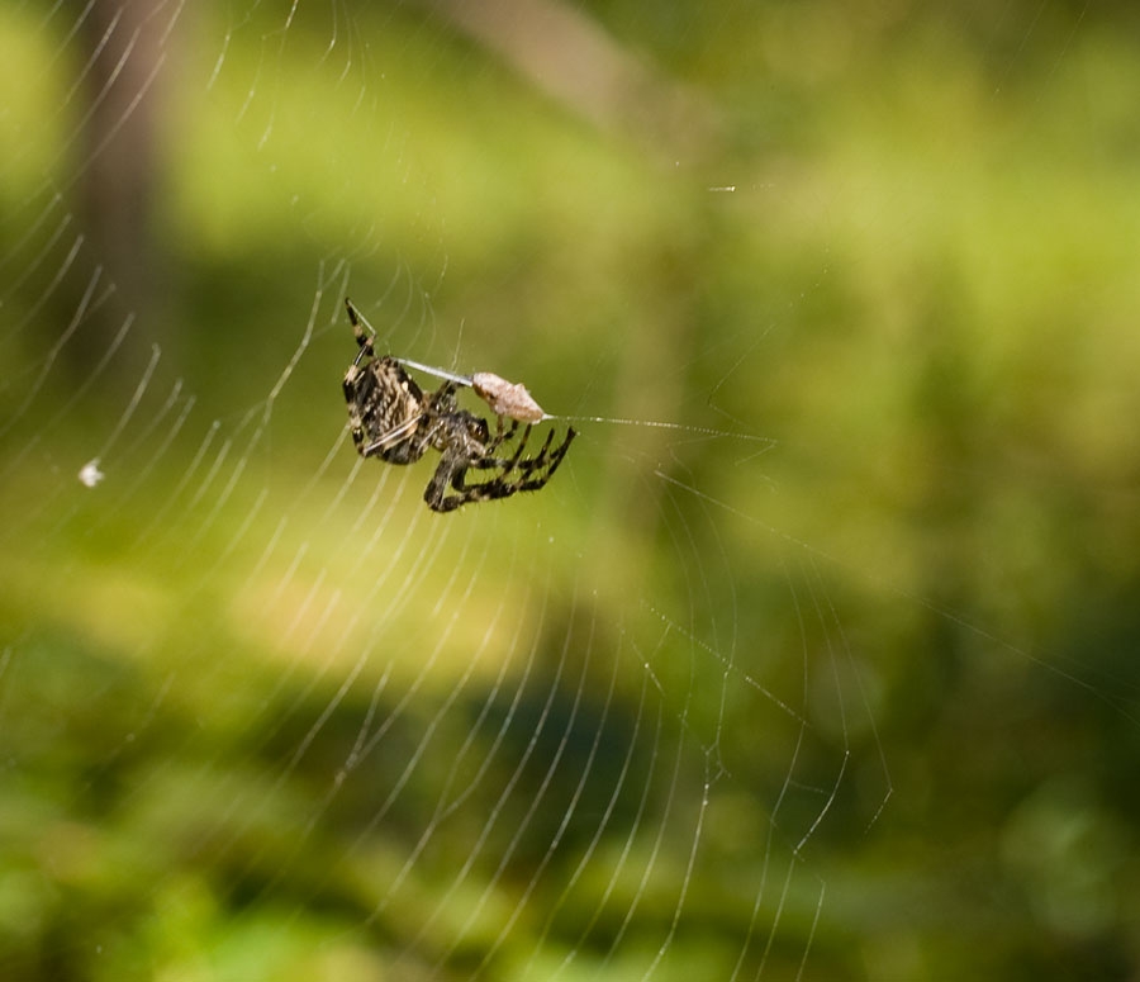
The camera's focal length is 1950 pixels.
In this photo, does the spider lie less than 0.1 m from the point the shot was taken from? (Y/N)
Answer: N.
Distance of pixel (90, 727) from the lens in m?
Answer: 0.192 m.
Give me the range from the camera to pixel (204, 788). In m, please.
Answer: 0.176 m.
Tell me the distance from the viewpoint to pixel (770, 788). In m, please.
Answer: 0.184 m.
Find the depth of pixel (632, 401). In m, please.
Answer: 0.225 m.
